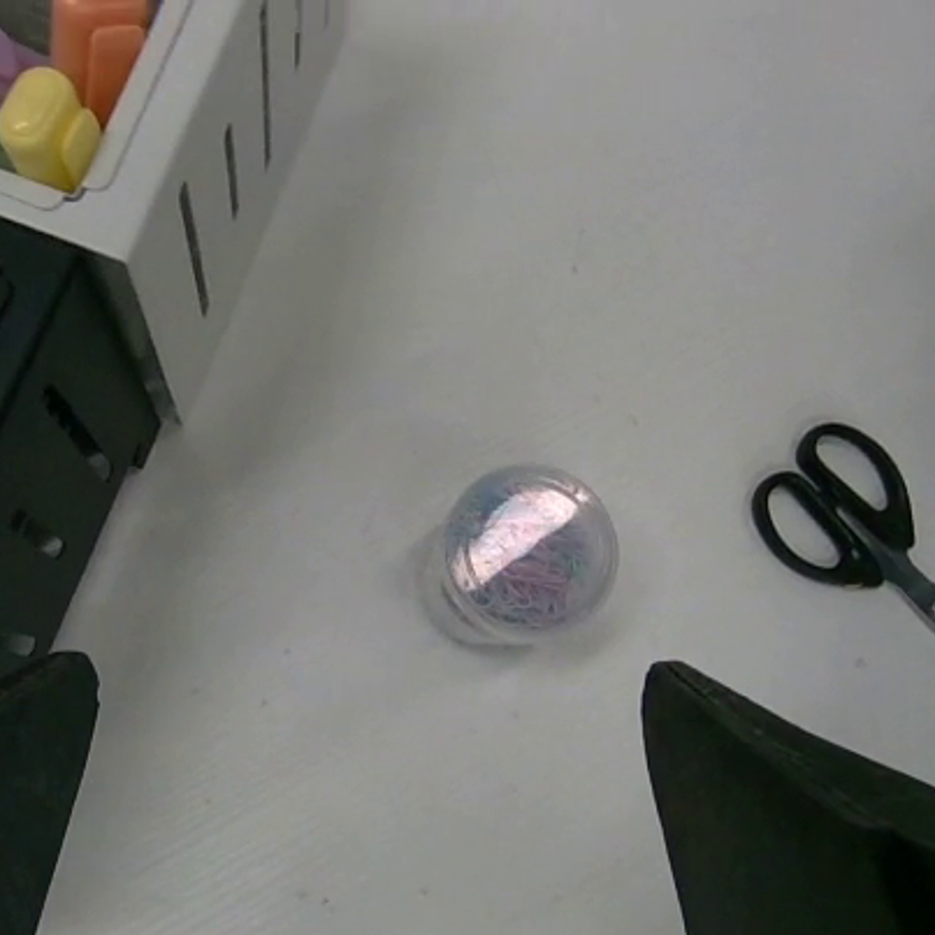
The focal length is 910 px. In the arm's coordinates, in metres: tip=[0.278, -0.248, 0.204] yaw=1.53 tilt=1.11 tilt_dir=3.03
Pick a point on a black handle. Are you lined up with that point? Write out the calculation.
Black handle: pixel (857, 569)
Spot straight below the gripper: (311, 730)
Offset right in the image ≈ 0.213 m
Offset up in the image ≈ 0.063 m
Image right, in the arm's axes = (cos(yaw), sin(yaw)) = (cos(1.53), sin(1.53)) = (0.041, 0.999)
Image up, in the arm's axes = (-sin(yaw), cos(yaw)) = (-0.999, 0.041)
Move = offset right × image right + offset up × image up = 0.213 × (0.041, 0.999) + 0.063 × (-0.999, 0.041) = (-0.054, 0.215) m
New position = tip + move = (0.278, -0.248) + (-0.054, 0.215) = (0.224, -0.033) m
Length of the move = √((-0.054)² + 0.215²) = 0.222 m
Lined up (within 0.02 m)? 0.222 ≥ 0.02, so no
